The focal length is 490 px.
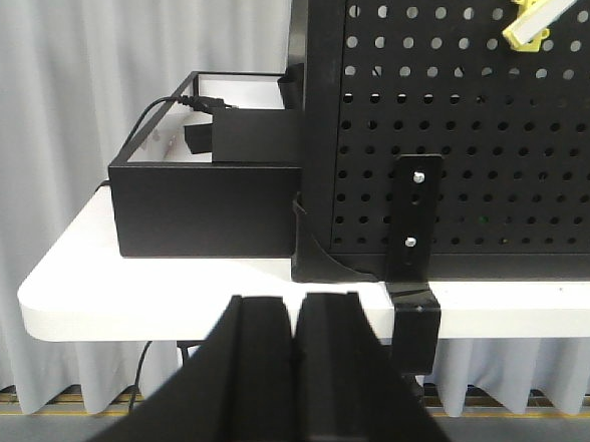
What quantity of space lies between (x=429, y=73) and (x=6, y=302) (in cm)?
120.5

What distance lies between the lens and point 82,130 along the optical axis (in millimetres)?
1067

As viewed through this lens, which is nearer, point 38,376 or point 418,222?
point 418,222

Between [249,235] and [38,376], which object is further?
[38,376]

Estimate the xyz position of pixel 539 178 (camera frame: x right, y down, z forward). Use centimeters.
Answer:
(15.9, -2.8, 32.3)

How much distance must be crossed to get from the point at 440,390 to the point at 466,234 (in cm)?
114.1

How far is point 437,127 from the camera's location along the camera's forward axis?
1.000 ft

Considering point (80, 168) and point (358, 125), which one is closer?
point (358, 125)

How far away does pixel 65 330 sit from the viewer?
327mm

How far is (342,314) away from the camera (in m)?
0.10

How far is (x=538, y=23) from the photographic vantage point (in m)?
0.26

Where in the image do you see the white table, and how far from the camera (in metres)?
[134, 284], 0.345 metres

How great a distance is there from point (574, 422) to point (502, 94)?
1383 mm

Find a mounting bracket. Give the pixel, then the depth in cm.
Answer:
(416, 224), 32.9 cm

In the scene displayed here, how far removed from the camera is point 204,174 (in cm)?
34.4

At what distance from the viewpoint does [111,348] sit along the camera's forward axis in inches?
50.12

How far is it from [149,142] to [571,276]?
346 mm

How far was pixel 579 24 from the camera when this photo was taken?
28.1 cm

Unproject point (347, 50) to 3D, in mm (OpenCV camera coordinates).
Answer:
(31, -99, 284)

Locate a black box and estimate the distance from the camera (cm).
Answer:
[210, 197], 35.2 cm
